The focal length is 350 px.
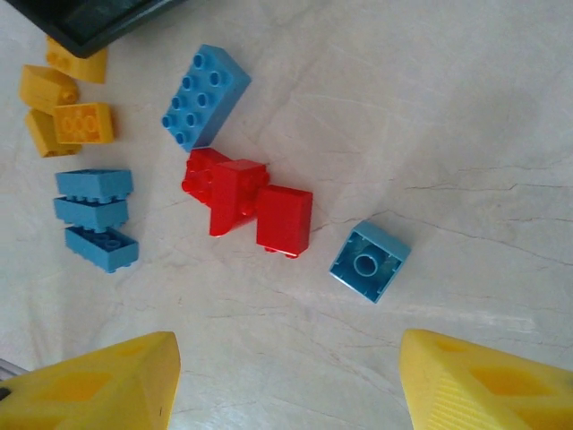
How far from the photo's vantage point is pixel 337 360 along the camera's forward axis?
241 millimetres

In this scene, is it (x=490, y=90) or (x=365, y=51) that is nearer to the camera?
(x=490, y=90)

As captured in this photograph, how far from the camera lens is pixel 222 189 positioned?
21.6 centimetres

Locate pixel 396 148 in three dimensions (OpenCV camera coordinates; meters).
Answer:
(0.061, -0.037, 0.189)

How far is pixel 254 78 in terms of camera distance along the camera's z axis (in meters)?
0.222

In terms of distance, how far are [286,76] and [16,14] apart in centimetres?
30.4

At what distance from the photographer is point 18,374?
553 mm

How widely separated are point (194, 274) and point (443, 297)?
191 mm

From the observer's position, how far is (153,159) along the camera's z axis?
287mm

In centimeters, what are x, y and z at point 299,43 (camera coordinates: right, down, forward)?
(1.0, -10.0, 20.3)

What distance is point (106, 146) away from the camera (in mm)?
313

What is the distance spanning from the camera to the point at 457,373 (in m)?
0.066

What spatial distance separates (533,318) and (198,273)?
228 mm

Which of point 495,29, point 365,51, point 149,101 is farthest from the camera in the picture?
point 149,101

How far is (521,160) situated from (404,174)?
2.10 inches

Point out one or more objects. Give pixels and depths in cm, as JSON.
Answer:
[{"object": "blue brick", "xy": [369, 262], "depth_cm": 19.5}, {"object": "loose red bricks", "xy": [246, 202], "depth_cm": 22.0}]

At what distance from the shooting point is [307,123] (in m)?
0.212

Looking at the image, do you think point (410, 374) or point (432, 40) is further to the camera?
point (432, 40)
